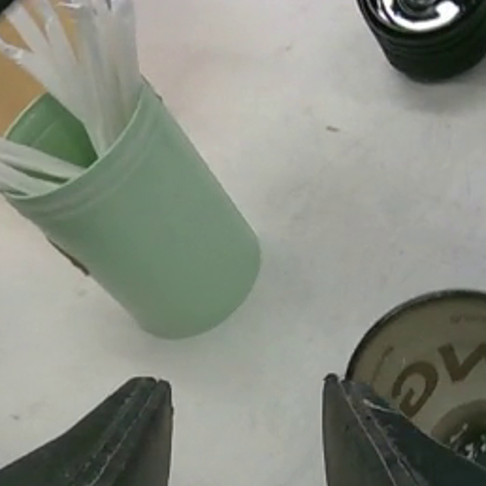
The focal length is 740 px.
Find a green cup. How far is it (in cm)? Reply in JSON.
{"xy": [147, 219], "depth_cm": 42.9}
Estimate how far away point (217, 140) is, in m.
0.62
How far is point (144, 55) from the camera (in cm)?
74.7
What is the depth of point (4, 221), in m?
0.69
